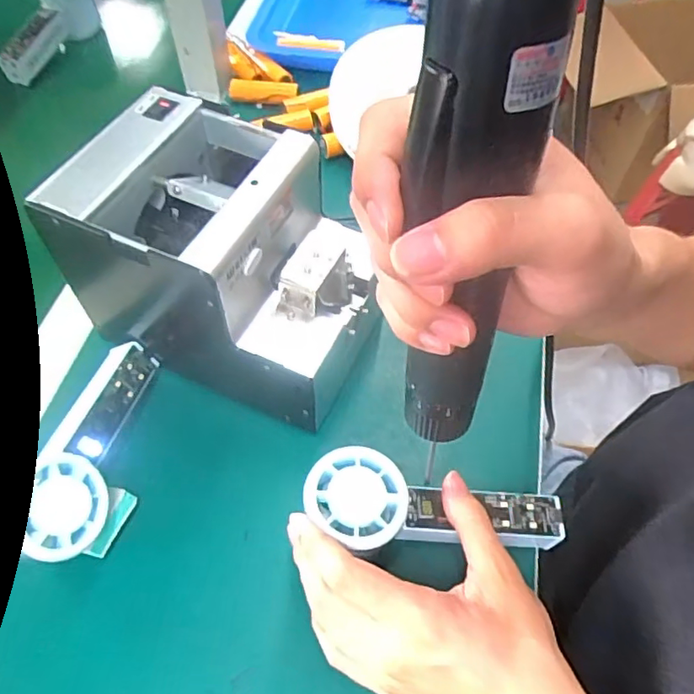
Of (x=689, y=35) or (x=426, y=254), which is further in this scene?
(x=689, y=35)

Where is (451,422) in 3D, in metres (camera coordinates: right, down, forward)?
(0.048, 0.034, 0.260)

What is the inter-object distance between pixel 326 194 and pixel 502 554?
0.392m

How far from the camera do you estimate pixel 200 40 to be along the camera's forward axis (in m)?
0.584

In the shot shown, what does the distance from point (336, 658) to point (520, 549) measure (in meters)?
0.130

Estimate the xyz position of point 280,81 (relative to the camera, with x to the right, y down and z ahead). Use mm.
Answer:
(-71, -286, 613)

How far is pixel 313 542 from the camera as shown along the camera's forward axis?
0.977 ft

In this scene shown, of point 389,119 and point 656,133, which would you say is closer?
point 389,119

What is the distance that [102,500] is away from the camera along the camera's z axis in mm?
340

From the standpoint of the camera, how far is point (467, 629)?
0.887 feet

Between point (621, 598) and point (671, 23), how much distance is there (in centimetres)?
164.9

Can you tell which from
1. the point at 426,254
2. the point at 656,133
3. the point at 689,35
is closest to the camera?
the point at 426,254

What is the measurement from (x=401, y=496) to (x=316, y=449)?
0.090 m

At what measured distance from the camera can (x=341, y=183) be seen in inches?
22.45

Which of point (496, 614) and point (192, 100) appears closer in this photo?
point (496, 614)

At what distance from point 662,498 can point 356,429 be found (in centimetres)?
18.8

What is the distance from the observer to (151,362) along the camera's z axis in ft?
1.337

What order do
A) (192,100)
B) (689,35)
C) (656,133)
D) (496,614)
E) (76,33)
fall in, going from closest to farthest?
(496,614), (192,100), (76,33), (656,133), (689,35)

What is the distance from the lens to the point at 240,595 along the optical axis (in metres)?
0.351

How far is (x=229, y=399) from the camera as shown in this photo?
410 millimetres

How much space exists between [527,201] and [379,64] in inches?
17.80

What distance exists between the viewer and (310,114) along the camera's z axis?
575 millimetres

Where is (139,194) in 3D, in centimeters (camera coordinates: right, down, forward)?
(-12.7, -9.3, 34.8)
